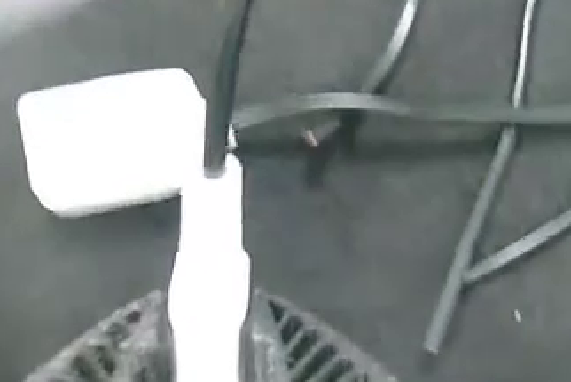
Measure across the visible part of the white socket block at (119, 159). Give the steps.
Physical span ~ 3.6 cm
Edges: (105, 77), (127, 205)
Span in the image = sqrt((127 - 105)**2 + (205 - 77)**2) = 130 px
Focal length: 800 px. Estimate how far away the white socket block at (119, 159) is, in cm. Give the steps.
Depth = focal length * physical span / span in the image = 800 * 3.6 / 130 = 22.2 cm
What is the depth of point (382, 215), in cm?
23.9
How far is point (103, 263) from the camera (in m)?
0.238
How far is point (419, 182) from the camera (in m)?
0.240
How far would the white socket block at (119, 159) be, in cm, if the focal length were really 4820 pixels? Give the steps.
Depth = focal length * physical span / span in the image = 4820 * 3.6 / 130 = 133.5 cm
